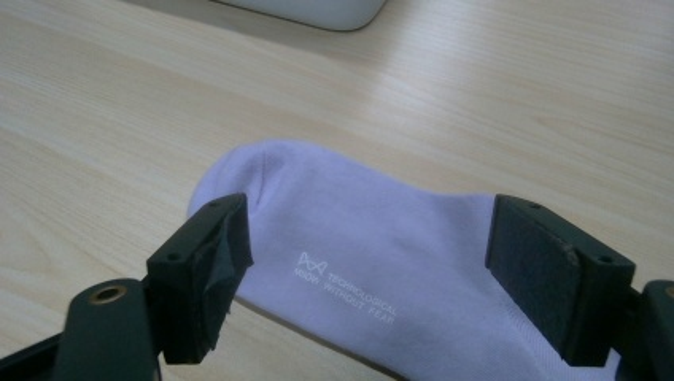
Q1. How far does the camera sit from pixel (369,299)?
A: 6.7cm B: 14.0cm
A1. B

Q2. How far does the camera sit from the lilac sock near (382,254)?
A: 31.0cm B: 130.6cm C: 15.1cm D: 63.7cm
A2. C

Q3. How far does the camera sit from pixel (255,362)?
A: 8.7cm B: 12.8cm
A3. B

